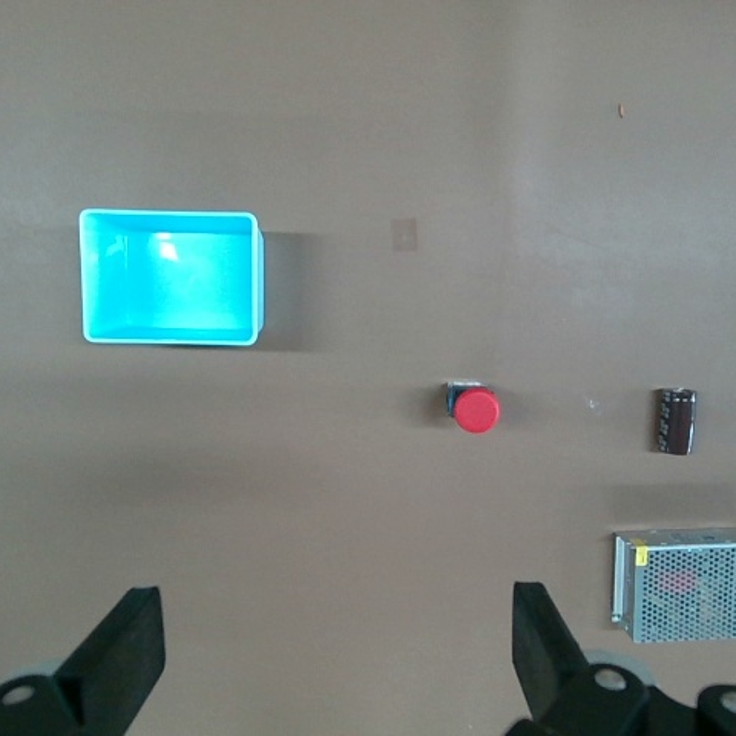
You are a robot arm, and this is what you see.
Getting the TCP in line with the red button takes 3.6 inches to the right and 0.3 inches up.
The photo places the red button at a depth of 19.5 inches.
